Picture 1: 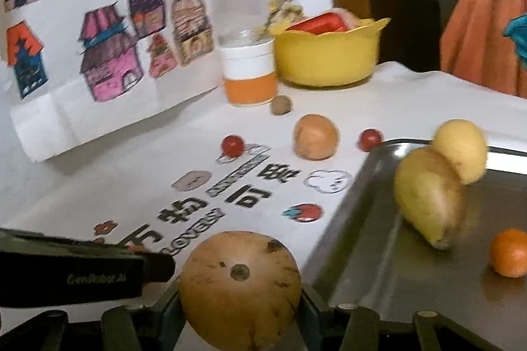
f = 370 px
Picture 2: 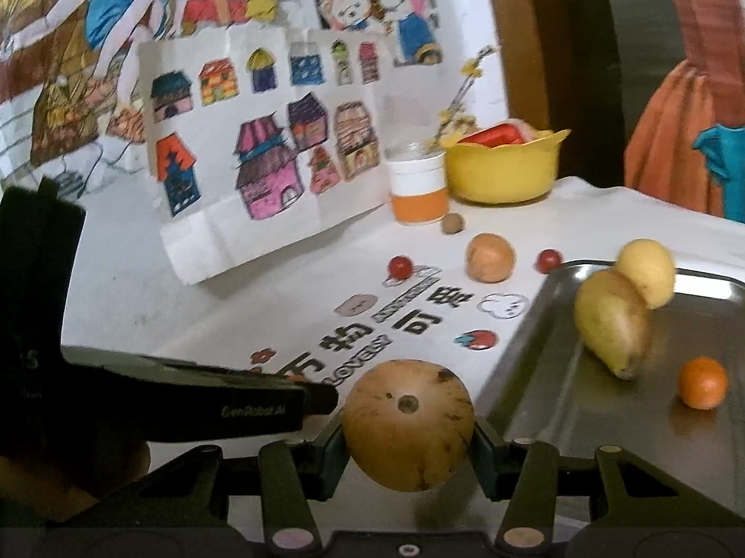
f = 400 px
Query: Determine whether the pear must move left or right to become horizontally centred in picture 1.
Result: left
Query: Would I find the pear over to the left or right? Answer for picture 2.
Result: right
